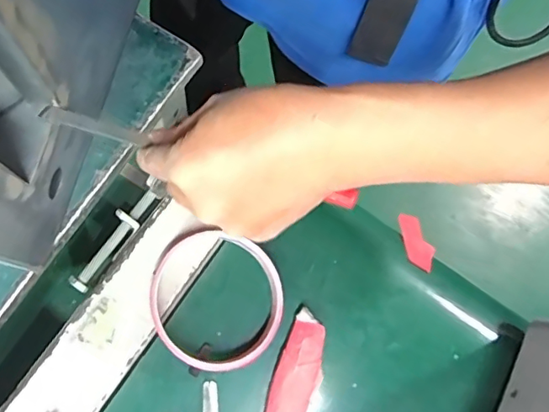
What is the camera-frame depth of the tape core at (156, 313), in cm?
34.2
